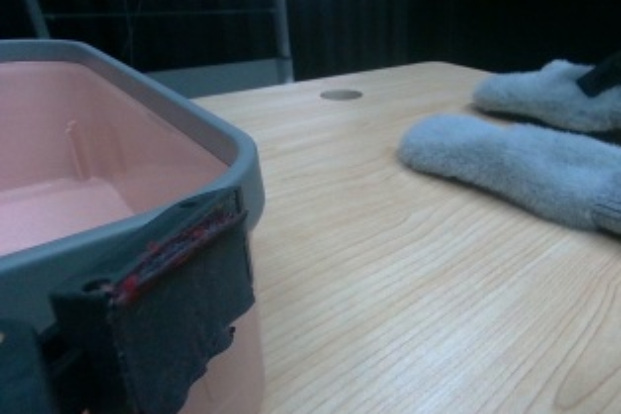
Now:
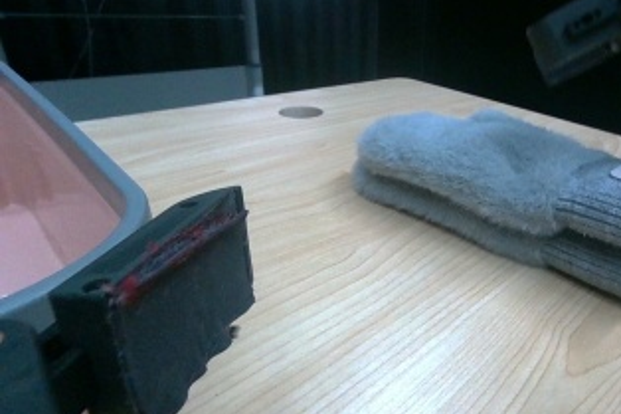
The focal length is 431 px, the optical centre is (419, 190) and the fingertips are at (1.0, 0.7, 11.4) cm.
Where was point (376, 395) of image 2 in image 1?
[443, 339]
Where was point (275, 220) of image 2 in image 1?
[330, 191]
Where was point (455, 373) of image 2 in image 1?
[516, 322]
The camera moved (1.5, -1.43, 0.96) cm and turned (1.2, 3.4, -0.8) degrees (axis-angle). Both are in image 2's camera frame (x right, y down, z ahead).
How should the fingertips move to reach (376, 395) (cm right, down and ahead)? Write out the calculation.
Same point in image 1: (443, 339)
Lens distortion: small
Without the rotation = (443, 339) rotated by (-1.2, -3.4, 0.8) degrees = (415, 349)
Parallax in y = 349 − 395 = -46 px
Pixels from centre = 349 − 190 = 159 px
Depth = (focal length × move down − pixels from centre × move ahead) / parallax = (431 × (-1.43) − 159 × 0.96) / (-46) = (-616.33 − 152.64) / (-46) = -768.97 / (-46) = 16.7 cm
Right of the camera = (x − centre x) × depth / focal length = (376 − 419) × 16.7 / 431 = -1.7 cm
Down from the camera = (y − centre y) × depth / focal length = (395 − 190) × 16.7 / 431 = 7.9 cm
Offset = (right, down, depth) − fingertips = (-1.7, 7.9, 16.7) − (1.0, 0.7, 11.4) = (-2.7, 7.2, 5.3) cm
Between the fingers? no
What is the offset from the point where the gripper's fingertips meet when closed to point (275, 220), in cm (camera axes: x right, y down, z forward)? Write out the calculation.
Same point in image 1: (330, 191)
Lens distortion: small
Without the rotation = (330, 191) rotated by (-1.2, -3.4, 0.8) degrees = (303, 199)
Parallax in x = 303 − 275 = 28 px
Pixels from centre = 303 − 419 = -116 px
Depth = (focal length × move right − pixels from centre × move ahead) / parallax = (431 × 1.5 − (-116) × 0.96) / 28 = (646.5 − (-111.36)) / 28 = 757.86 / 28 = 27.1 cm
Right of the camera = (x − centre x) × depth / focal length = (275 − 419) × 27.1 / 431 = -9.1 cm
Down from the camera = (y − centre y) × depth / focal length = (220 − 190) × 27.1 / 431 = 1.9 cm
Offset = (right, down, depth) − fingertips = (-9.1, 1.9, 27.1) − (1.0, 0.7, 11.4) = (-10.1, 1.2, 15.7) cm
Between the fingers? no
